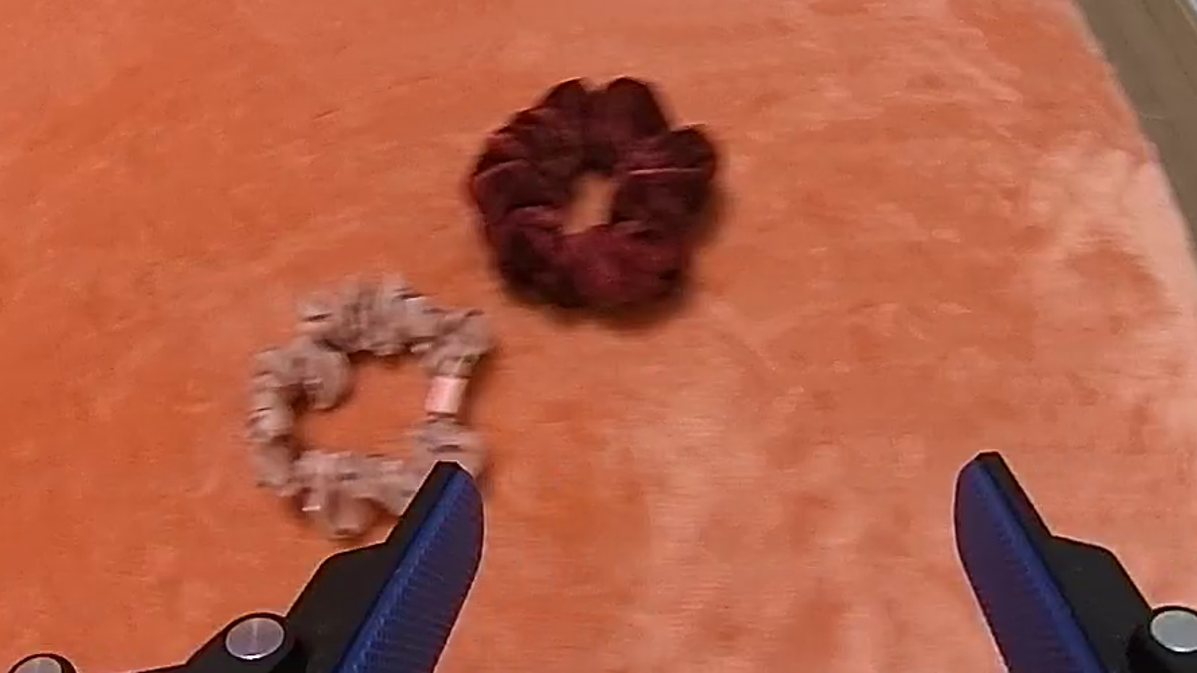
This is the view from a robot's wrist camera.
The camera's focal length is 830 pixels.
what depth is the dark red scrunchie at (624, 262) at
0.242 m
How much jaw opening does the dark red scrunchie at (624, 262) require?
0.071 m
